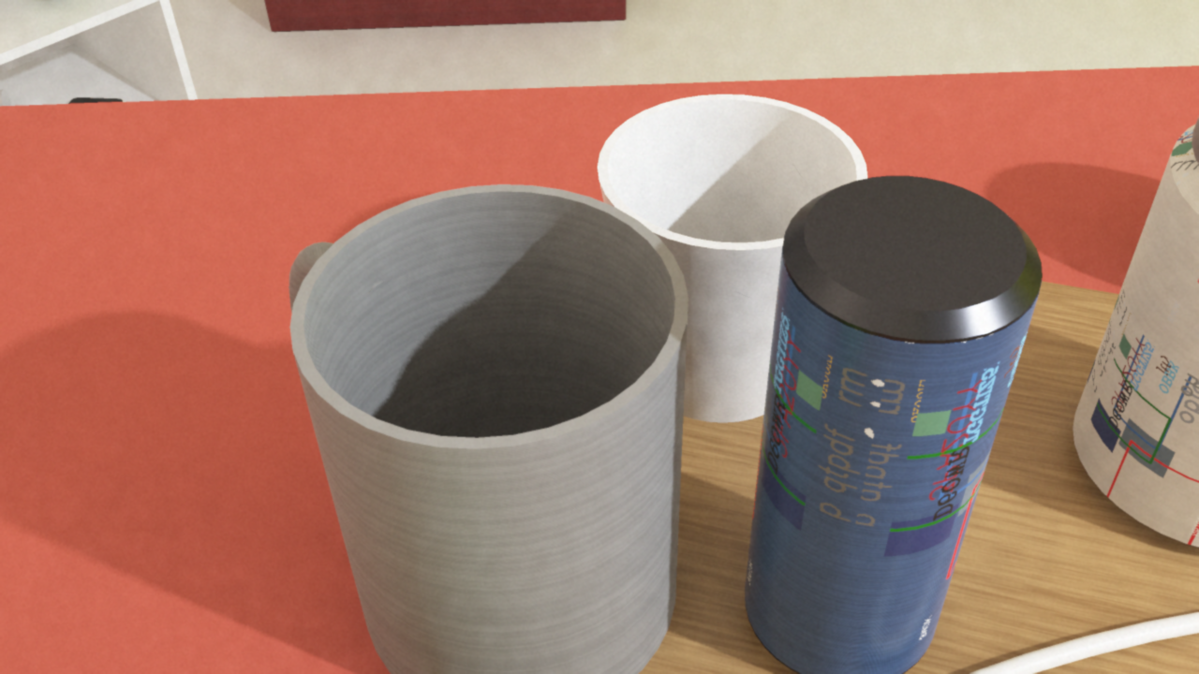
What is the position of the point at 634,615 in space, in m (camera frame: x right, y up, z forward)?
(0.009, -0.071, 0.304)

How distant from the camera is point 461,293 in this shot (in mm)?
324

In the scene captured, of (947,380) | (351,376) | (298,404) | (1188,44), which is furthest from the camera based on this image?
(1188,44)

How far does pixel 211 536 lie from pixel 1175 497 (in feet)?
0.93

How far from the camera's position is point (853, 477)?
0.26m

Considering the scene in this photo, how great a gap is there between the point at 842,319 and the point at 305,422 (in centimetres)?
21.9

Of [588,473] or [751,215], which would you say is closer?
[588,473]

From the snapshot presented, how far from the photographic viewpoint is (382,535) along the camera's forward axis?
0.891ft

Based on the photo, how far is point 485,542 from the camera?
260 millimetres

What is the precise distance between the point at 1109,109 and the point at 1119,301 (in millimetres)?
217

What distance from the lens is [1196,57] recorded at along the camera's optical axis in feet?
7.15

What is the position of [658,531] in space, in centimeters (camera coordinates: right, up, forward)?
(1.5, -4.8, 29.3)

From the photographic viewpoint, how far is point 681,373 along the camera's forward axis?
271mm

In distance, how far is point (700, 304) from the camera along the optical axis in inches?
13.67

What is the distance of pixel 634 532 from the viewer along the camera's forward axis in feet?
0.92

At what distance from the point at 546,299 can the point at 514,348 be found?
0.073 feet

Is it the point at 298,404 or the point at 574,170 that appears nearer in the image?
the point at 298,404
